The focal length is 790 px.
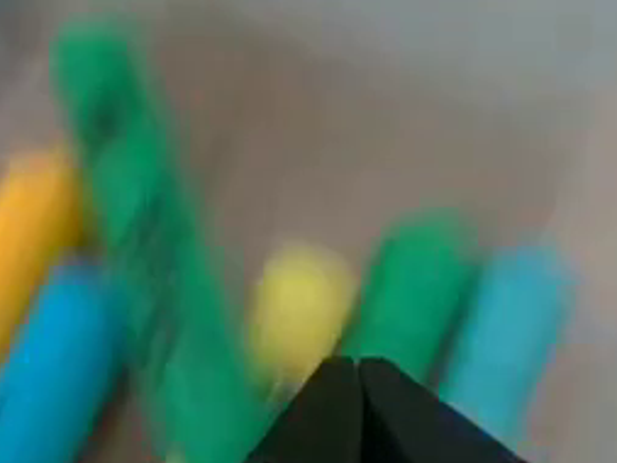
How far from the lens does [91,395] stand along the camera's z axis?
13.1 centimetres

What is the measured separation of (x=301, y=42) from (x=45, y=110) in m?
0.056

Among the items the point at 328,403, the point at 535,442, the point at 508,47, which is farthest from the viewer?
the point at 508,47

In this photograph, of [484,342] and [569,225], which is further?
[569,225]

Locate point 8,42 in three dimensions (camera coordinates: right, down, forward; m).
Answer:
(-0.064, -0.040, 0.169)

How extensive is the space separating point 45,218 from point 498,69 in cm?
10.1

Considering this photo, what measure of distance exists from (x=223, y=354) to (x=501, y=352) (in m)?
0.046

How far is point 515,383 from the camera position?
131 millimetres

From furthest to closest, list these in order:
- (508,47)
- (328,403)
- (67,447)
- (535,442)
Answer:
(508,47), (535,442), (67,447), (328,403)

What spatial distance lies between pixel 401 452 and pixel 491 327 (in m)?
0.062

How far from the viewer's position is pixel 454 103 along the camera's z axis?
172mm

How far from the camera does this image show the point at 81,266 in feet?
0.450

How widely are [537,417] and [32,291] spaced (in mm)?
96

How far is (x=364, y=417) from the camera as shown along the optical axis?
0.086 meters

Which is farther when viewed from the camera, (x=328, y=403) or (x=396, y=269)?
(x=396, y=269)

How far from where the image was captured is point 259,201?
6.32 inches

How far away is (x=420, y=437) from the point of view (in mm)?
79

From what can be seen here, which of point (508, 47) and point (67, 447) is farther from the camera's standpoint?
point (508, 47)

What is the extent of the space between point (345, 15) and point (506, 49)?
0.036 m

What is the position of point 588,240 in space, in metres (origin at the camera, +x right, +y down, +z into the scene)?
(0.058, 0.002, 0.164)

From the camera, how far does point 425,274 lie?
5.41 inches

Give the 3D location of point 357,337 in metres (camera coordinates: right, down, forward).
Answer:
(0.008, 0.018, 0.133)

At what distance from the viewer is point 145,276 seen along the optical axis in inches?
5.07
